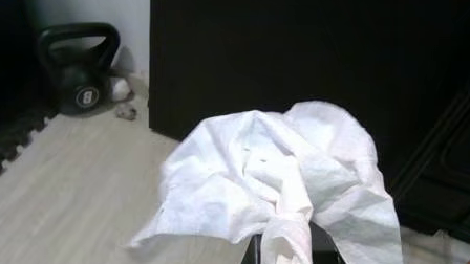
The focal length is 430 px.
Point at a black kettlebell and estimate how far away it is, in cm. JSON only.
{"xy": [78, 70], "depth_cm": 105.3}
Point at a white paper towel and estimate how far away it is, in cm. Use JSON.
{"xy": [251, 173], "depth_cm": 10.8}
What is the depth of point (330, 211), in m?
0.115
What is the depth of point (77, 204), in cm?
96.3
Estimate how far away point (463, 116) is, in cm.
71.7
